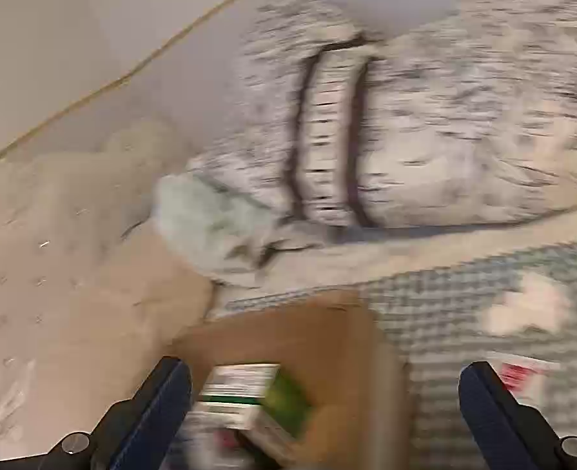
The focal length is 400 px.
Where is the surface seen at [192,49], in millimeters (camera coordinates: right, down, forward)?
(-392, -733, 1429)

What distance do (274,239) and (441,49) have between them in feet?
1.489

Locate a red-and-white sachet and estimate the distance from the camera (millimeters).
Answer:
(518, 374), 311 millimeters

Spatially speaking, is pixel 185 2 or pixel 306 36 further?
pixel 185 2

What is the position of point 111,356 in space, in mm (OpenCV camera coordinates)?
(-276, 181, 551)

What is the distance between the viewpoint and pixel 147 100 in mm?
1678

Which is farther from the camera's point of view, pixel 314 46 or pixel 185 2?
pixel 185 2

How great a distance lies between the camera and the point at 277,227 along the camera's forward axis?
709 millimetres

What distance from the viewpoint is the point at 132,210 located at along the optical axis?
1.427m

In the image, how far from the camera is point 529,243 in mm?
443

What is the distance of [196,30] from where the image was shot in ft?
4.492

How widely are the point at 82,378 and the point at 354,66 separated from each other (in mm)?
644

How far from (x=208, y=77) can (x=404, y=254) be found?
1.224 meters

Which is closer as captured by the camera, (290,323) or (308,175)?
(290,323)

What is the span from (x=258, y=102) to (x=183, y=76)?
0.910 m

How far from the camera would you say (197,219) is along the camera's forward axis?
29.16 inches

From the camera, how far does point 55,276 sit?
3.744 feet

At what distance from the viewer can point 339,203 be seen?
0.561 m
